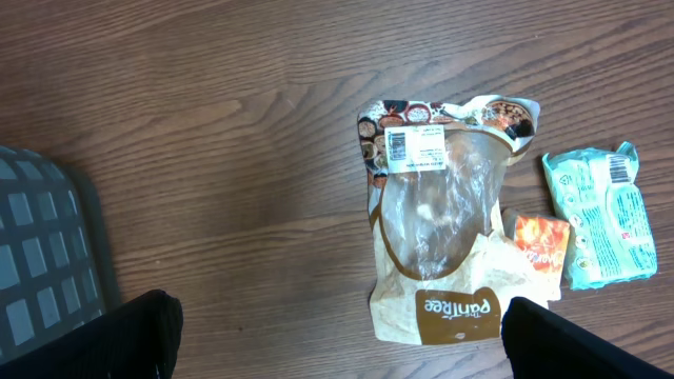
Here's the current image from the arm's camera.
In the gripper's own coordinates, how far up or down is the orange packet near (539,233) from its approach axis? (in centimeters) down: 9.0 cm
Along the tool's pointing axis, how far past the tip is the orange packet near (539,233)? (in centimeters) 17.7 cm
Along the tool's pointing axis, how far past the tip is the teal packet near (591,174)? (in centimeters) 20.2 cm
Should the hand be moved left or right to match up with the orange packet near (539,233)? right
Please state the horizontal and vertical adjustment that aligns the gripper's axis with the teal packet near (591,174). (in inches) right: 8.7 in, down: 1.8 in
